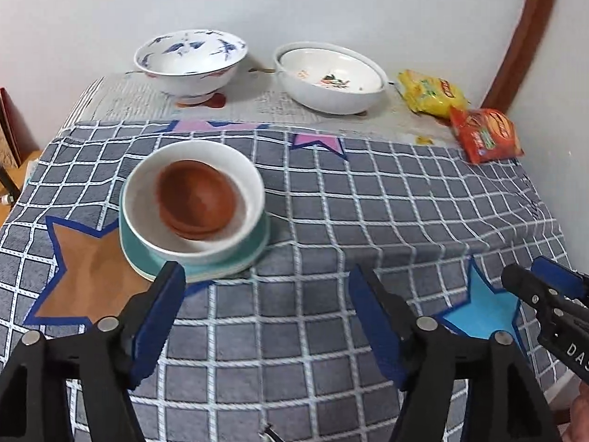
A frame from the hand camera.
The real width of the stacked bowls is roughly 12.2 cm.
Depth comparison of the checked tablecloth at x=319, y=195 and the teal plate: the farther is the checked tablecloth.
